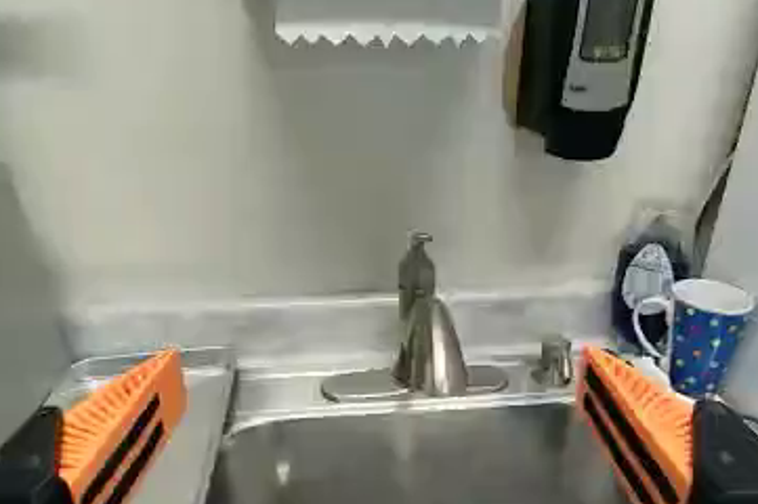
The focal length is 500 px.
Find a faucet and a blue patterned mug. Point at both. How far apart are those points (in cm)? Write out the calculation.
Faucet: pixel (429, 362), depth ~ 44.6 cm
Blue patterned mug: pixel (708, 313), depth ~ 60.6 cm
Gap across the image ~ 35.6 cm
Depth gap = 60.6 - 44.6 = 16.0 cm
Straight-line distance = sqrt(gap across the image**2 + depth gap**2) = sqrt(35.6**2 + 16.0**2) = 39.0 cm
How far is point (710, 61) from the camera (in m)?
0.652
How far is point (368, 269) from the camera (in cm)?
74.4
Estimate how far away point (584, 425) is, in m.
0.670
